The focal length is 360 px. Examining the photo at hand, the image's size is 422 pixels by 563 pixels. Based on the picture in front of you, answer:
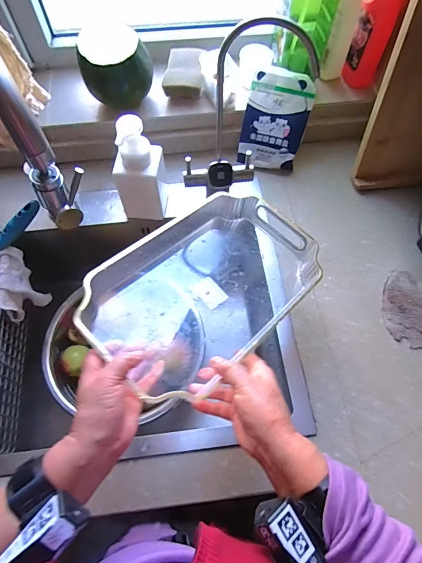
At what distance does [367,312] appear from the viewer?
57.0 cm

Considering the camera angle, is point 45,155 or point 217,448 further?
point 217,448

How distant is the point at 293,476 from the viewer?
315 mm

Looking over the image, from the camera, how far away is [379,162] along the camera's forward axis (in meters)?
0.642

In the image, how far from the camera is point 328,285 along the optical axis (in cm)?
59.3

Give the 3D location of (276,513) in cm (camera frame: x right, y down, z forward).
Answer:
(5.2, 18.2, 28.7)

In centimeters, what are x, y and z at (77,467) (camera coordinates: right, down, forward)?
(-11.7, 16.3, 31.9)

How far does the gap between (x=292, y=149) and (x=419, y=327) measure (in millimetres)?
366

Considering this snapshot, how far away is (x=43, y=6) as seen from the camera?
62.4cm

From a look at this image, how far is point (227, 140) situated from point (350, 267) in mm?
326

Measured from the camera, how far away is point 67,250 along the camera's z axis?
2.214ft

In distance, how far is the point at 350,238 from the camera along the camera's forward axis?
2.072 feet

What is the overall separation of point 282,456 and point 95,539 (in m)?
0.276

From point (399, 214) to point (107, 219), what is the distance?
0.516 m

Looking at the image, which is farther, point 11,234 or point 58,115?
point 58,115

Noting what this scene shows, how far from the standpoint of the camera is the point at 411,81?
545mm

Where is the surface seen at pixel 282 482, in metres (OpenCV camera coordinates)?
(0.063, 0.180, 0.326)

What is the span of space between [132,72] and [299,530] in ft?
2.075

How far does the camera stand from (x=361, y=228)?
64.0 cm

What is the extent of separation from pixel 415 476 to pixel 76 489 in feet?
1.352

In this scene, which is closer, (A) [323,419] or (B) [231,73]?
(A) [323,419]

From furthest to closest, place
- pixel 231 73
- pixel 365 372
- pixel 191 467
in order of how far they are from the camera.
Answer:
1. pixel 231 73
2. pixel 365 372
3. pixel 191 467

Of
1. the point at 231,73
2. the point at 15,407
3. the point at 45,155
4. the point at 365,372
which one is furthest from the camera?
the point at 231,73
